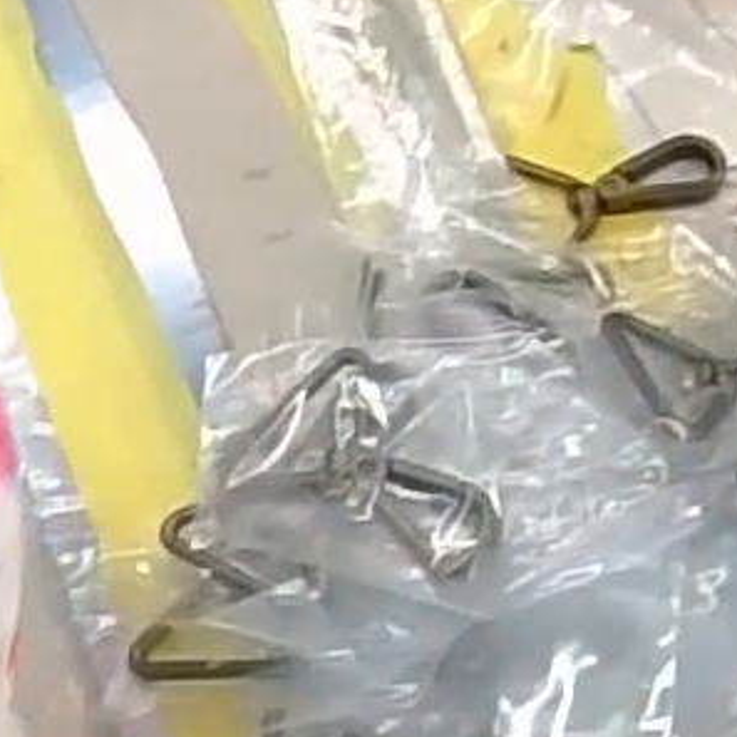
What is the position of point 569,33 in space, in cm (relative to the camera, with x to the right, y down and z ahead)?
(5.7, -9.6, 41.7)

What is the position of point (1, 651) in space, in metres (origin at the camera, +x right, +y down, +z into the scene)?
(-0.057, 0.044, 0.236)

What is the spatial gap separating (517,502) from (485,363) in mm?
39

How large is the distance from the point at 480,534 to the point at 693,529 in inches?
1.72

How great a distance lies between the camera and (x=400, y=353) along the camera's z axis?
1.107 ft

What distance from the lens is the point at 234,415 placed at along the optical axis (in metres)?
0.346

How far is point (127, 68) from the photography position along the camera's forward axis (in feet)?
1.395

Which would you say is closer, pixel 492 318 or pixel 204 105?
pixel 492 318

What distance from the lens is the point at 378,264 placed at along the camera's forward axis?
1.192ft

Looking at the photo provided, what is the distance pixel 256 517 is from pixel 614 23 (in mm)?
189

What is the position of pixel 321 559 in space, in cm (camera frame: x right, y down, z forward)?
(-1.0, 4.0, 31.5)

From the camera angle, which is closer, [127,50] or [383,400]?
[383,400]

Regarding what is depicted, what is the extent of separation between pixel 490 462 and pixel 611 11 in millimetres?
173

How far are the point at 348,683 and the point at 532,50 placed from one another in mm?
197

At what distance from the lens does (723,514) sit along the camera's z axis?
297 millimetres

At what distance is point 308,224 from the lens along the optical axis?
1.248 feet

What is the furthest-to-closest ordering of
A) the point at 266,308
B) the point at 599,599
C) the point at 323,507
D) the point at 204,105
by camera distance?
the point at 204,105, the point at 266,308, the point at 323,507, the point at 599,599

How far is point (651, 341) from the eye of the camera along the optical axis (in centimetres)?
33.4

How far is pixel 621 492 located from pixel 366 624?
5.9cm

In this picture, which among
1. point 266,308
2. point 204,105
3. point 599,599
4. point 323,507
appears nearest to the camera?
point 599,599

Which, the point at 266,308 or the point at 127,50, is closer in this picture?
the point at 266,308

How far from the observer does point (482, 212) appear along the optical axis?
0.365 metres

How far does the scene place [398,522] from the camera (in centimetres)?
31.2
